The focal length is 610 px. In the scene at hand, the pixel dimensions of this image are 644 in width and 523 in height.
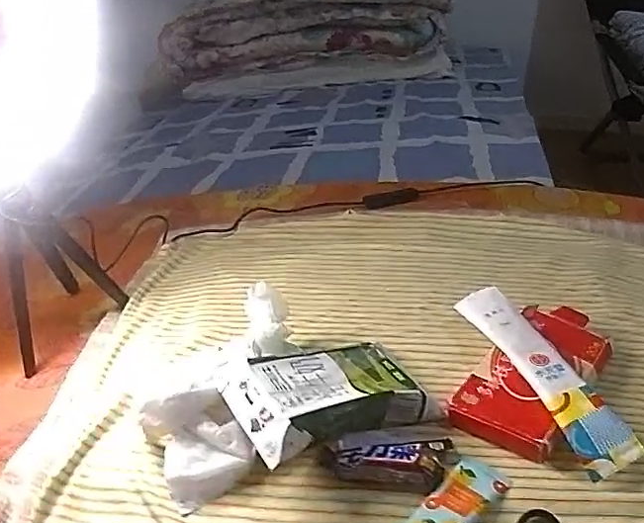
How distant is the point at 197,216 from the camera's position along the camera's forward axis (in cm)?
83.7

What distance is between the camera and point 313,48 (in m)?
1.488

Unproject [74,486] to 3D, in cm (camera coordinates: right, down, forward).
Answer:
(-18.9, 16.2, 40.9)

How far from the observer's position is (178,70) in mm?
1533

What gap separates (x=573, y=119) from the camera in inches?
75.88

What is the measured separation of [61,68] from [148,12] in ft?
5.049

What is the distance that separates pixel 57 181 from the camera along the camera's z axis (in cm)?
122.2

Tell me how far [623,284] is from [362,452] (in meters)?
0.331

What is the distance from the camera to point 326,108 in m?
1.322

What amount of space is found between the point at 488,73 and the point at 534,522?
1367mm

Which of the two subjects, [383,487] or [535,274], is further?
[535,274]

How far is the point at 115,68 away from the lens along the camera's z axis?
1647 mm

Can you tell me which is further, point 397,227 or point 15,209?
point 397,227

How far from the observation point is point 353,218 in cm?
69.5

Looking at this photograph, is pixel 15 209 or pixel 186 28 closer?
pixel 15 209

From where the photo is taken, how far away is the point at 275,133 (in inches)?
47.03

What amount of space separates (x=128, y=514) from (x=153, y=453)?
0.184ft

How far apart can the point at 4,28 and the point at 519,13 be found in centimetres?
172.0

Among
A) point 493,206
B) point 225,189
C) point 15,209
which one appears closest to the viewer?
point 15,209

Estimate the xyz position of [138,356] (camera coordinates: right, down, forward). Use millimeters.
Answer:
(-170, 83, 541)

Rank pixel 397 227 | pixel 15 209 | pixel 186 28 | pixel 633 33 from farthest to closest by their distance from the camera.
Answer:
pixel 186 28 → pixel 633 33 → pixel 397 227 → pixel 15 209

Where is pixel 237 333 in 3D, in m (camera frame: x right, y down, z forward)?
(-0.077, 0.065, 0.551)

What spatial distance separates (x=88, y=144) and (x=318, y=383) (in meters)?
1.215
